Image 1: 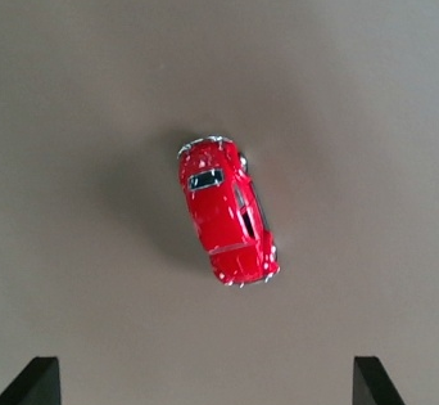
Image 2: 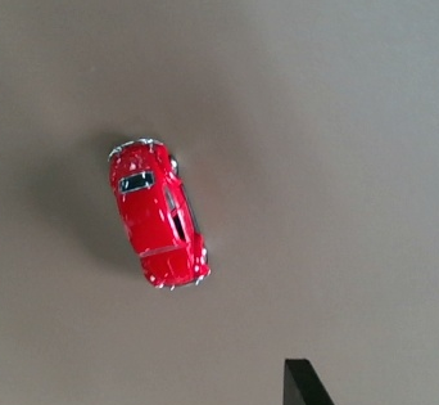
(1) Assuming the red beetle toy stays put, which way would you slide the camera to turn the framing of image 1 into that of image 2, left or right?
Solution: right
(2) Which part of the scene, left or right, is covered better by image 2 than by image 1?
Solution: right
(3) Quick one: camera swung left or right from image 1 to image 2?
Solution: right
